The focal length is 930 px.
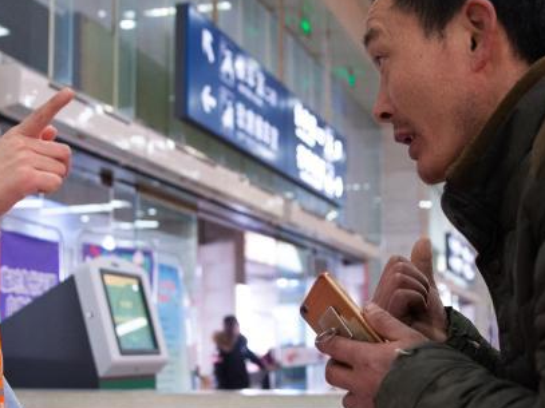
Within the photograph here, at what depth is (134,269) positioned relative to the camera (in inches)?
137

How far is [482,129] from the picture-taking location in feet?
3.65

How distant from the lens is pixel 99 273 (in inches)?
125

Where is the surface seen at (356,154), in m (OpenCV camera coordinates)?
(1.22, -0.71, 13.71)

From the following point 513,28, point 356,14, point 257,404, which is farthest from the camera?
point 356,14

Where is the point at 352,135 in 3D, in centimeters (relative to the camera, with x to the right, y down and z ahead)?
(115, -97, 1352)

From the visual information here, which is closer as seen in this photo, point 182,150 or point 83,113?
point 83,113

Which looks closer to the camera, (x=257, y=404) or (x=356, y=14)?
(x=257, y=404)

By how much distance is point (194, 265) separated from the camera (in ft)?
27.8

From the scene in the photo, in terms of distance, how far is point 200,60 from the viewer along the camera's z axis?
6.77 m

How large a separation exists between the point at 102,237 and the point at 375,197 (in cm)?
804

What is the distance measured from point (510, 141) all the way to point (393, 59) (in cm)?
22

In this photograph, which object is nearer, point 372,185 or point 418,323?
point 418,323

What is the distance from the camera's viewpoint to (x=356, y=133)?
1368cm

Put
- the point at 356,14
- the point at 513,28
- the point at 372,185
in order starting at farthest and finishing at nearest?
the point at 372,185 → the point at 356,14 → the point at 513,28

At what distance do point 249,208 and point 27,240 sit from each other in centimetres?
285

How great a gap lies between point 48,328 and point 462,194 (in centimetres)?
237

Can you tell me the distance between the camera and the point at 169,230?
26.6ft

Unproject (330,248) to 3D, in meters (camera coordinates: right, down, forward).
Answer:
(0.75, 0.58, 12.16)

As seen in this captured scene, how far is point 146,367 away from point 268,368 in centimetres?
707

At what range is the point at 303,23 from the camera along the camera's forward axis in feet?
34.1

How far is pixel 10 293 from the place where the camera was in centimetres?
568

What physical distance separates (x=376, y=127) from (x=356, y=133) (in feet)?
3.56
